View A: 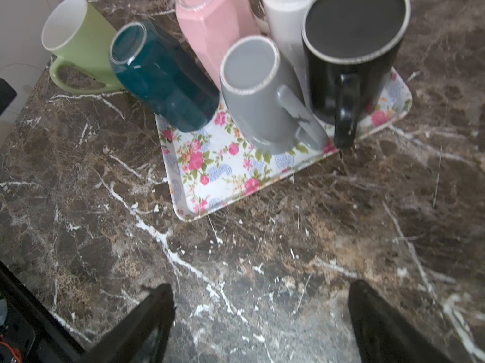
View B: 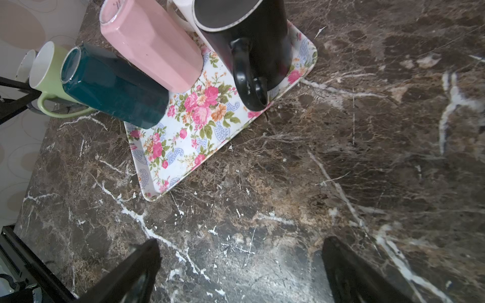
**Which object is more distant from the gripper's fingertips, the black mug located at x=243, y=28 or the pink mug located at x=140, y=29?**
pink mug

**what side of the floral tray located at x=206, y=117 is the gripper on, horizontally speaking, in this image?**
right

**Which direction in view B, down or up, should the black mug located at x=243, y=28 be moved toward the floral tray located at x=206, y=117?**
down

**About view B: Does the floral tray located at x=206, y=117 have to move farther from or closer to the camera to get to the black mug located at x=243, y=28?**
closer

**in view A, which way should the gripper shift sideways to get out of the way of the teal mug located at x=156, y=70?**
right

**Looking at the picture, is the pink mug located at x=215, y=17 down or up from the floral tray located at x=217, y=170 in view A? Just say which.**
up

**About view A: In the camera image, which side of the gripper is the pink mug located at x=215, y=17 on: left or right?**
left

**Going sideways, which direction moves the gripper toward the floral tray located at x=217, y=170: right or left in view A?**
left

